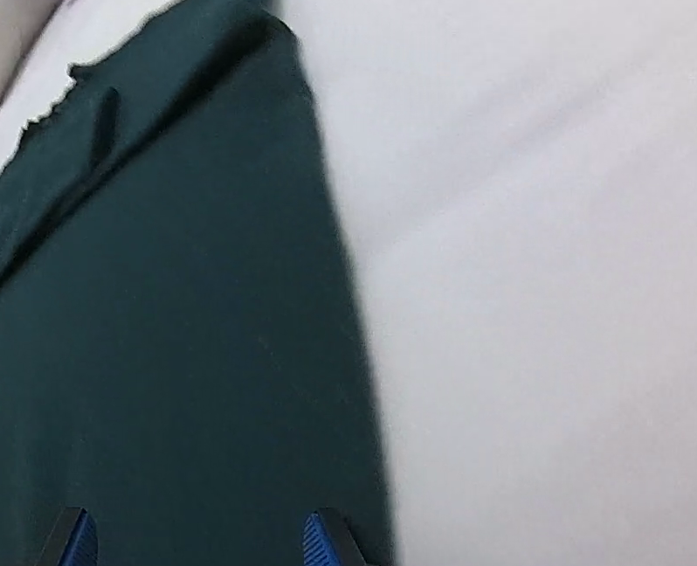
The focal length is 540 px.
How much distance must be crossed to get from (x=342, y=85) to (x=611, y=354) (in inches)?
7.60

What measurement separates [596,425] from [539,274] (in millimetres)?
51

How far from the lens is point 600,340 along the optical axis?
0.147 m

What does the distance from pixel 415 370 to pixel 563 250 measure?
6.4cm

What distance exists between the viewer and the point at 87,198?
1.143 ft

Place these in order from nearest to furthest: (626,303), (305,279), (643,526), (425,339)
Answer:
(643,526), (626,303), (425,339), (305,279)

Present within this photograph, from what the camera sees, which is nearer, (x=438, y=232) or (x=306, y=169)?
(x=438, y=232)

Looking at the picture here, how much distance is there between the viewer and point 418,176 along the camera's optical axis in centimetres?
21.7

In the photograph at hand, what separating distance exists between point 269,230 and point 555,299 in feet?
0.434

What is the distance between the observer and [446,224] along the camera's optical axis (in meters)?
0.198

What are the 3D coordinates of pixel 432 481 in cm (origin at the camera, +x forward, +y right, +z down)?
(15.6, 2.8, 5.8)

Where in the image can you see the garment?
[144, 349]

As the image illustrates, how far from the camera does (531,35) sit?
0.710 feet

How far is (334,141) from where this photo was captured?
0.837 feet

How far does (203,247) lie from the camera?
25.9 cm

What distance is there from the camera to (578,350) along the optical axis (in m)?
0.149

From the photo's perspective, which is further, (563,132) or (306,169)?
(306,169)

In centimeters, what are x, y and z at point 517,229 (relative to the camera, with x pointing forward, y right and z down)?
(18.0, 5.9, -2.0)
